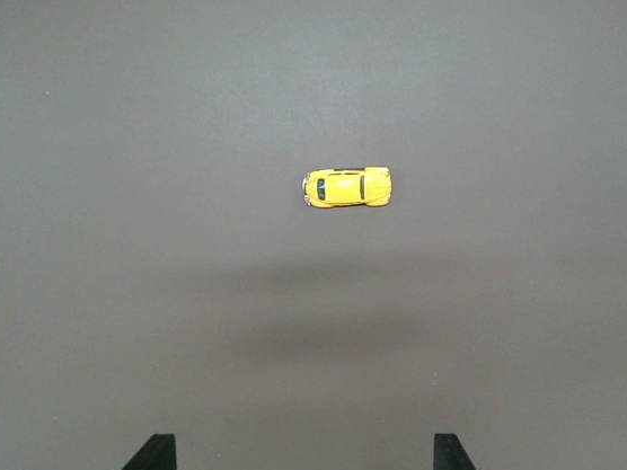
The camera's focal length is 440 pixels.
The left/right displacement of the yellow beetle car relative to the tool tip is 2.8 cm to the right.
In the pointing direction, the distance still to close between the jaws and the yellow beetle car is 37.5 cm.
The up/down offset of the yellow beetle car from the tool axis, in the gripper's own frame, is 13.7 cm up.
